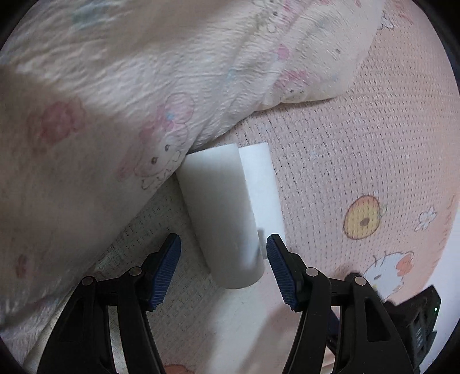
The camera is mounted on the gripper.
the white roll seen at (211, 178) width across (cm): 4.3
